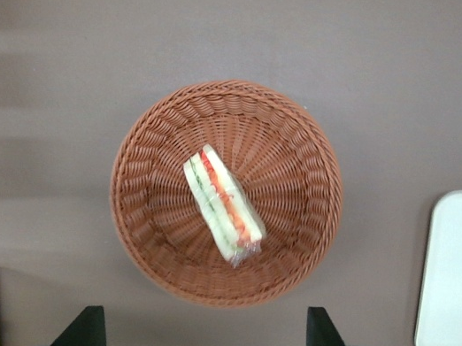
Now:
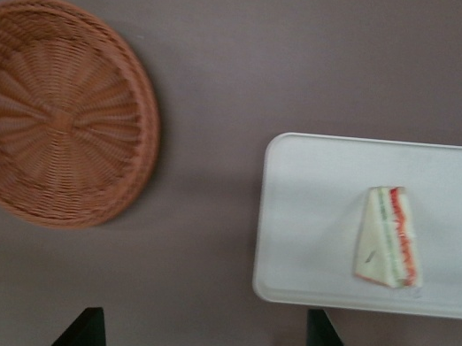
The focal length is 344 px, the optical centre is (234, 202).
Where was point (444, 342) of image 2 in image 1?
out of view
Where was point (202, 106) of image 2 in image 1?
[366, 171]
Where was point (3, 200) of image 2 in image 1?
[168, 283]
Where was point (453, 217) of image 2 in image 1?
out of view
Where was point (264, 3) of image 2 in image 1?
[431, 68]
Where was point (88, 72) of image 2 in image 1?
[254, 145]
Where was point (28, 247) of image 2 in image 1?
[174, 324]
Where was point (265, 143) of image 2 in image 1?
[429, 203]
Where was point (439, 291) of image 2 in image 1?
out of view
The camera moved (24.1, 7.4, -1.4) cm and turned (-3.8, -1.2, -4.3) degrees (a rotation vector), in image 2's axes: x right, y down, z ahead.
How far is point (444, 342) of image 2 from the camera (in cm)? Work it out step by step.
Same point in image 1: out of view, so can't triangulate
Depth ≈ 55.7 cm
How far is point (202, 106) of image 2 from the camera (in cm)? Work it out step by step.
Same point in image 1: (366, 171)
Lens distortion: small
Corrected for the turn = (366, 171) rotated by (3.8, 1.2, 4.3) degrees = (378, 158)
Disparity in x = 378 − 202 = 176 px
Pixels from centre = 378 − 234 = 144 px
Depth = (focal length × move right − pixels from centre × move ahead) / disparity = (344 × 24.1 − 144 × (-1.4)) / 176 = (8290.4 − (-201.6)) / 176 = 8492 / 176 = 48.2 cm
